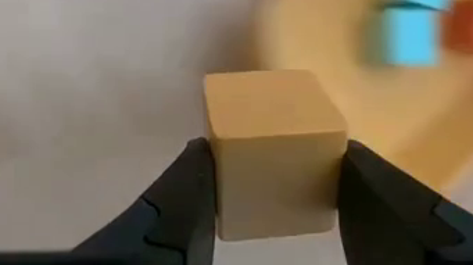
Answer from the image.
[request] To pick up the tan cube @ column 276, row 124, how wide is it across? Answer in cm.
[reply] Probably around 2.7 cm.
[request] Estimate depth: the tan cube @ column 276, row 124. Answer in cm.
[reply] It's 9.4 cm away.
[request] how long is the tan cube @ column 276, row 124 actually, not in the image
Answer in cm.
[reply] It measures roughly 3.9 cm.
